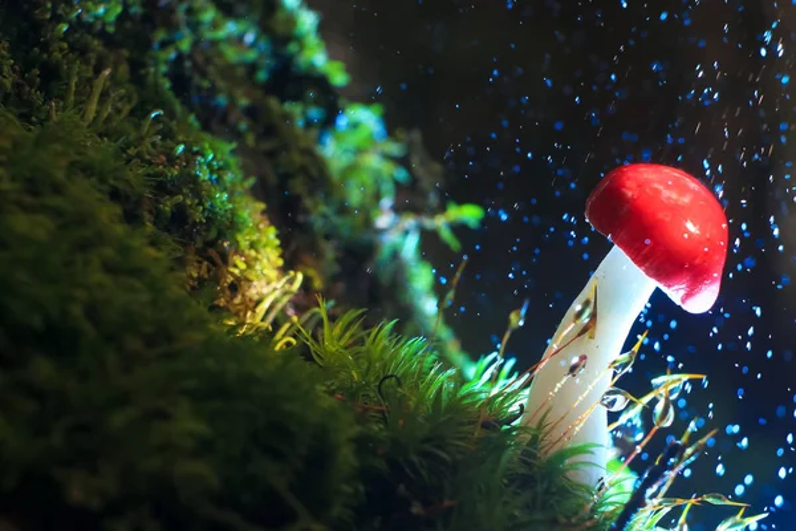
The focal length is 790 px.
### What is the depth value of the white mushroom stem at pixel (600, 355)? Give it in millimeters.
128 millimeters

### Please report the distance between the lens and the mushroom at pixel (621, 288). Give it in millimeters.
127 millimeters

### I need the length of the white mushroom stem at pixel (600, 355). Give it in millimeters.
36 millimeters

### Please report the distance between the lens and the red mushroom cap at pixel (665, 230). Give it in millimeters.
116 millimeters

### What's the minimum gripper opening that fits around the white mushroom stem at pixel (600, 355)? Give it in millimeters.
11 millimeters

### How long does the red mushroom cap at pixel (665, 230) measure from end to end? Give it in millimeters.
24 millimeters

